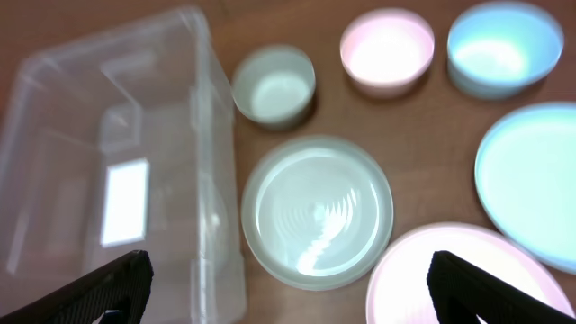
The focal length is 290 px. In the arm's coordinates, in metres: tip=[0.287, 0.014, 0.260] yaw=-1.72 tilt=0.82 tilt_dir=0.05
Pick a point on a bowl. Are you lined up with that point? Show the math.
Bowl: at (387, 41)
Going straight down, the gripper lands at: (334, 274)
Gap right in the picture ≈ 0.095 m
Gap up in the picture ≈ 0.320 m
Picture right, in the arm's axes = (cos(yaw), sin(yaw)) = (cos(-1.72), sin(-1.72)) = (-0.149, -0.989)
Picture up, in the arm's axes = (-sin(yaw), cos(yaw)) = (0.989, -0.149)
Move = gap right * picture right + gap up * picture up = 0.095 * (-0.149, -0.989) + 0.320 * (0.989, -0.149) = (0.302, -0.142) m
Target = tip + move = (0.287, 0.014) + (0.302, -0.142) = (0.589, -0.128) m
Distance to move = sqrt(0.302^2 + (-0.142)^2) = 0.334 m
Lined up (within 0.02 m)? 0.334 >= 0.02, so no
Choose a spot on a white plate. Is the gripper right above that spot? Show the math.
White plate: at (317, 202)
Going straight down, the gripper lands at: (334, 274)
Gap right in the picture ≈ -0.018 m
Gap up in the picture ≈ 0.088 m
Picture right, in the arm's axes = (cos(yaw), sin(yaw)) = (cos(-1.72), sin(-1.72)) = (-0.149, -0.989)
Picture up, in the arm's axes = (-sin(yaw), cos(yaw)) = (0.989, -0.149)
Move = gap right * picture right + gap up * picture up = -0.018 * (-0.149, -0.989) + 0.088 * (0.989, -0.149) = (0.090, 0.005) m
Target = tip + move = (0.287, 0.014) + (0.090, 0.005) = (0.377, 0.019) m
Distance to move = sqrt(0.090^2 + 0.005^2) = 0.090 m
Lined up (within 0.02 m)? 0.090 >= 0.02, so no
